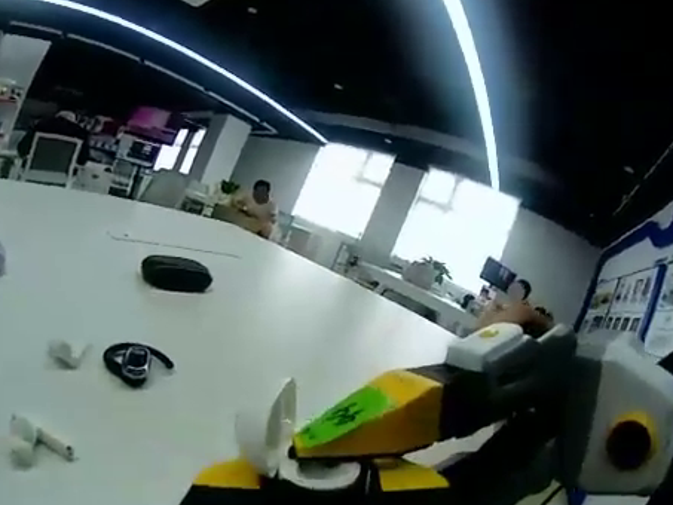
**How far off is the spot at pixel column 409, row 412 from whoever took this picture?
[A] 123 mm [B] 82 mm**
[B]

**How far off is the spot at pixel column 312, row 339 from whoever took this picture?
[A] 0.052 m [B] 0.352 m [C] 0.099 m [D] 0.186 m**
[B]

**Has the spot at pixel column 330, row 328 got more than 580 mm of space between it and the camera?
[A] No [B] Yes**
[A]

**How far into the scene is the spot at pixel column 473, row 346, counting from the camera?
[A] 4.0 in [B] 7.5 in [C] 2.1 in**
[A]

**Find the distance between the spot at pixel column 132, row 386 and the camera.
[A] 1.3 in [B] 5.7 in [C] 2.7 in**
[B]

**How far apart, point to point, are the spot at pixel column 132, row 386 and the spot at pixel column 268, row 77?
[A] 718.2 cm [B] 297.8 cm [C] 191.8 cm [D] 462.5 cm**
[D]

